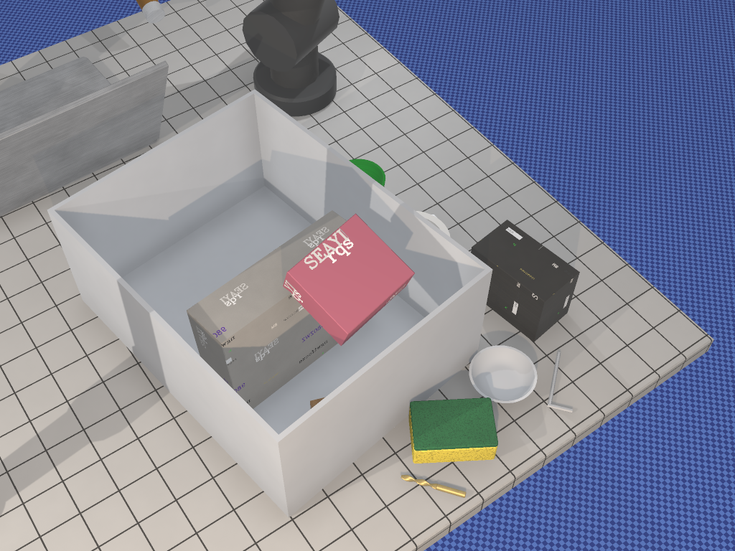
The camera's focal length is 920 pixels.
[request] camera to the bowl located at [502, 374] distance pls
I need it in centimetres. Number only.
[reply] 109.6
[request] i need the depth for the sponge located at [452, 430]
I need it in centimetres. Number only.
[reply] 101.1
[request] What's the z-distance of the box located at [347, 279] from the camera (centimetres)? Number only.
[reply] 96.0
[request] Give me the depth of the hex key located at [553, 387]. I need it in centimetres. Number only.
[reply] 108.6
